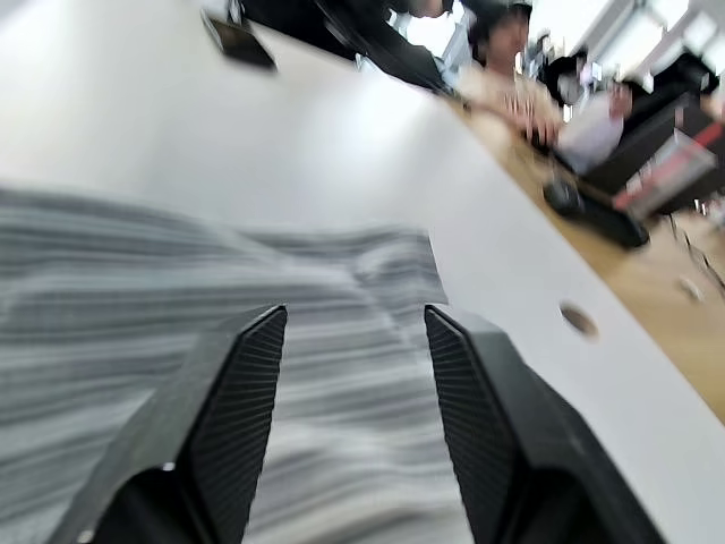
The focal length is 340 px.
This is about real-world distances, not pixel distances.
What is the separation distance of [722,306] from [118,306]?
928 millimetres

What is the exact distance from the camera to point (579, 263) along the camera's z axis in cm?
49.5

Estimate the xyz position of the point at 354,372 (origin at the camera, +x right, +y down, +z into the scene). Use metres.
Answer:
(-0.004, 0.052, 0.221)

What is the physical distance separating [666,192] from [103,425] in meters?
0.922

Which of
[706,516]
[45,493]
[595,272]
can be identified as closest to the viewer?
[45,493]

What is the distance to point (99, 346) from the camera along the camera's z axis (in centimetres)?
17.0

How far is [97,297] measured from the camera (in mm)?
185

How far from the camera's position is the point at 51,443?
0.140 m

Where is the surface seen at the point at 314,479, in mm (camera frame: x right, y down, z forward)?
(-23, 91, 168)

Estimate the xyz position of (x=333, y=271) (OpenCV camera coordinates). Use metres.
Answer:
(-0.022, -0.016, 0.277)

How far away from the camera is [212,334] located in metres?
0.075

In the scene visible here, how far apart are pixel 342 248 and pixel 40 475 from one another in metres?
0.229

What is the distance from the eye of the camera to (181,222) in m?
0.243

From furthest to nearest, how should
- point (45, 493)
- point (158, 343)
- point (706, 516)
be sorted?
point (706, 516), point (158, 343), point (45, 493)

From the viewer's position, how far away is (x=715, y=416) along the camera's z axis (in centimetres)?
37.2

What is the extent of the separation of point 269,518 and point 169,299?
0.128 meters

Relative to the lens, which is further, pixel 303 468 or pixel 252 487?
pixel 303 468

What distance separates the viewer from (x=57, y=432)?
5.62 inches

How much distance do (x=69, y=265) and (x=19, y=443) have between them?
0.096 metres

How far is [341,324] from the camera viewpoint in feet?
0.797

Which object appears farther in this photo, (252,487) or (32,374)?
(32,374)

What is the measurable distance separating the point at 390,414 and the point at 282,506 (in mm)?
81

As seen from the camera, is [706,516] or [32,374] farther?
[706,516]
